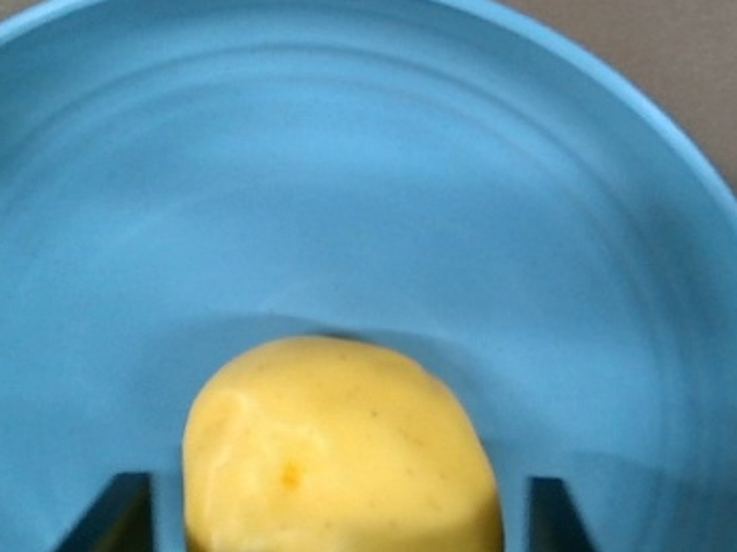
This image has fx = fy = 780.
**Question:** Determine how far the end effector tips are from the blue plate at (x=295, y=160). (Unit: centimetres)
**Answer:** 7 cm

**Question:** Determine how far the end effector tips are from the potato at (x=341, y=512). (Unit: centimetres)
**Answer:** 4 cm

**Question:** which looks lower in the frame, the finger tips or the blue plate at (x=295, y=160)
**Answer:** the finger tips

